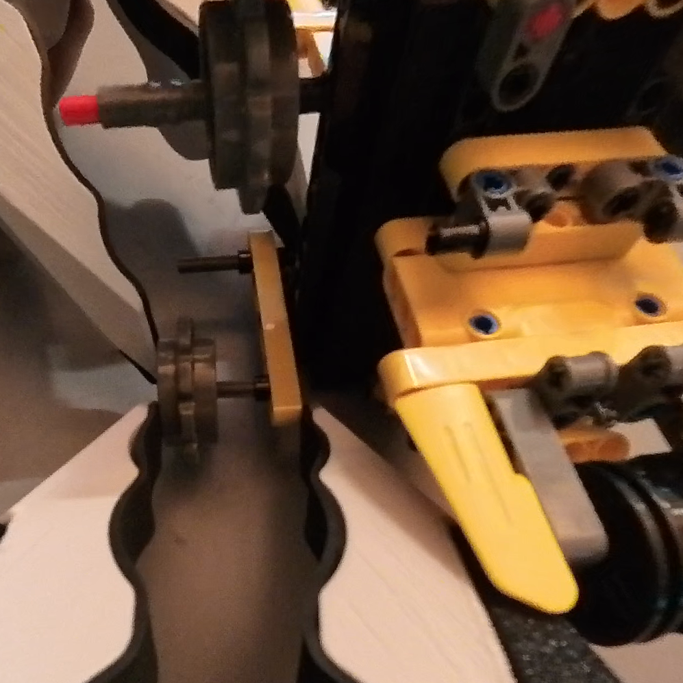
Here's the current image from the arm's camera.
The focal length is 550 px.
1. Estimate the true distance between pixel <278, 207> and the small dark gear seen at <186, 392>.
6.6 cm
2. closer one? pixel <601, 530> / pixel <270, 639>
Pixel <601, 530>
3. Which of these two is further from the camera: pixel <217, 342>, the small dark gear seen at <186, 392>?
Pixel <217, 342>
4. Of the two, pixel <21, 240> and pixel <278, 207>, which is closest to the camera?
Pixel <21, 240>
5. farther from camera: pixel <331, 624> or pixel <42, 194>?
Pixel <42, 194>
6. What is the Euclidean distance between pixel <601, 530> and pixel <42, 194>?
13.8 cm
